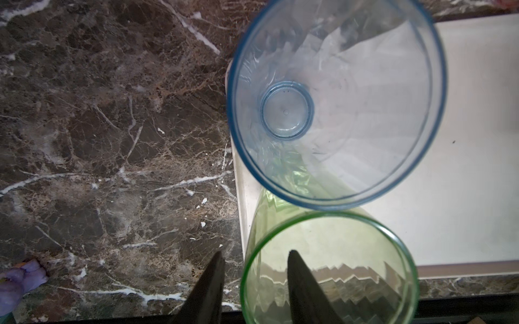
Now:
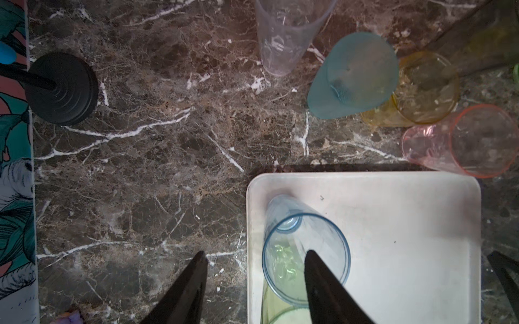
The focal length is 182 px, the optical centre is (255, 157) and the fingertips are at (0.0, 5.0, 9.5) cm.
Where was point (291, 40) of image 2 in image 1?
out of view
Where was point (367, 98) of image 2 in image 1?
out of view
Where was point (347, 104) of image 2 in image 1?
out of view
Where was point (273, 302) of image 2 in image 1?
[268, 216]
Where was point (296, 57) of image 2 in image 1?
out of view
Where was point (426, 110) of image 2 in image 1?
out of view
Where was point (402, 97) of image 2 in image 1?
out of view
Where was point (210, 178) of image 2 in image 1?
[170, 69]
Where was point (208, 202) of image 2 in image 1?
[173, 108]
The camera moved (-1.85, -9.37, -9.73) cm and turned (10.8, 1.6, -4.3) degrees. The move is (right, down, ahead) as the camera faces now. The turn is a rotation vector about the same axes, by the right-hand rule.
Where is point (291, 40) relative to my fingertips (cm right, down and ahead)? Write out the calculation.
In image 1: out of view, so can't triangulate
Depth ≈ 19.4 cm
Right of the camera ≈ 3.9 cm
Down from the camera ≈ -11.6 cm
From the fingertips = (right, down, depth) - fingertips = (3.9, -11.6, 19.4) - (0.0, 5.0, 9.5) = (3.9, -16.6, 9.9) cm
If I closed now, would that point be between the fingertips? no
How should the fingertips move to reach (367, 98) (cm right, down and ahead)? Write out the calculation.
In image 1: out of view, so can't triangulate
Depth ≈ 19.7 cm
Right of the camera ≈ 12.2 cm
Down from the camera ≈ -5.9 cm
From the fingertips = (right, down, depth) - fingertips = (12.2, -5.9, 19.7) - (0.0, 5.0, 9.5) = (12.2, -10.9, 10.2) cm
If I closed now, would that point be between the fingertips? no
